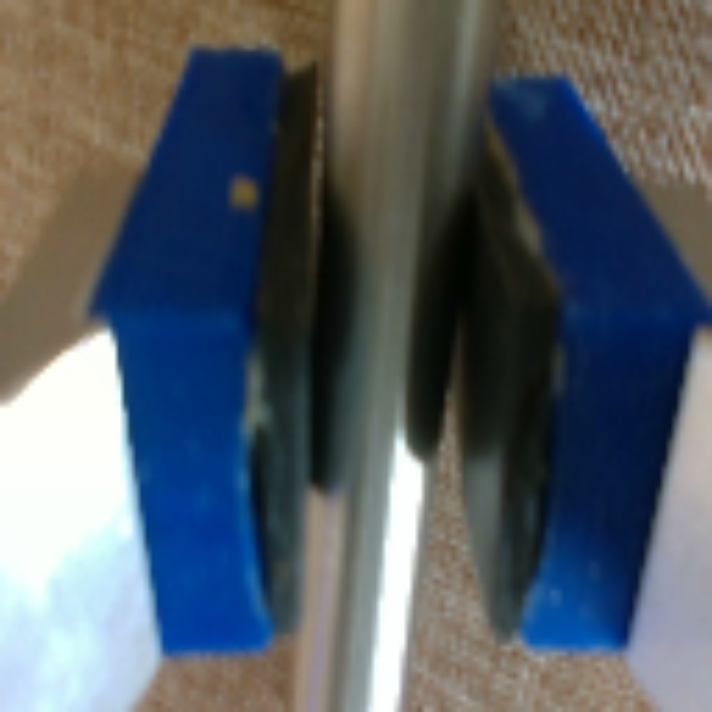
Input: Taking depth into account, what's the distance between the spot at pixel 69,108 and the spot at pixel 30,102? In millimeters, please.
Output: about 26 mm
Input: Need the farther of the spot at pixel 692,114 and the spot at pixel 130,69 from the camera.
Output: the spot at pixel 130,69
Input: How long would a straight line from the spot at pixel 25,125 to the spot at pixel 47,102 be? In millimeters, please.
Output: about 20 mm
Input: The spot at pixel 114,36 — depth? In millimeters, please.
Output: about 368 mm
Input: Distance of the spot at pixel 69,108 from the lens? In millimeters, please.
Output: about 403 mm
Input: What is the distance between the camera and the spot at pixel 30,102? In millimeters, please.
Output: about 409 mm
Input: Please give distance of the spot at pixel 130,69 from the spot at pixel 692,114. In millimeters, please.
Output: about 277 mm
